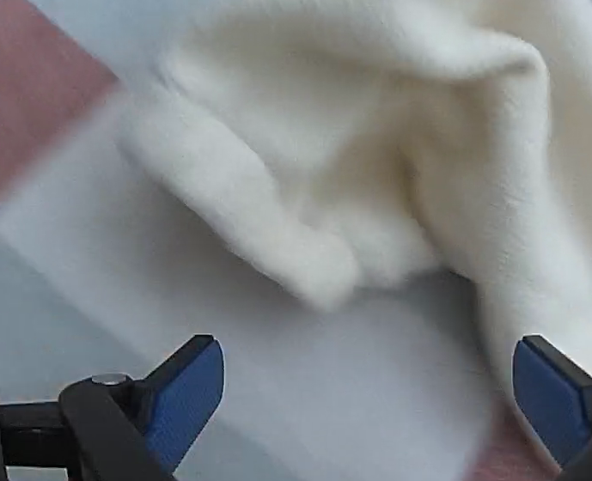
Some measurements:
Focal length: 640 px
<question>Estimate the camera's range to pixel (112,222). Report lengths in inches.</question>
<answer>About 7.3in.</answer>
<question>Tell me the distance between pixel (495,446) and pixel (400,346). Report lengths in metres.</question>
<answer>I get 0.047m.</answer>
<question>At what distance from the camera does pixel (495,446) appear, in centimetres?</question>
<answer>19.8cm, roughly.</answer>
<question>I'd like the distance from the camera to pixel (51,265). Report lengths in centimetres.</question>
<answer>Estimated at 17.5cm.</answer>
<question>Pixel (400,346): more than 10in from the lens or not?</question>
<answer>No</answer>
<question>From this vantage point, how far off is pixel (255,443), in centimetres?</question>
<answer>It's roughly 17.5cm from the lens.</answer>
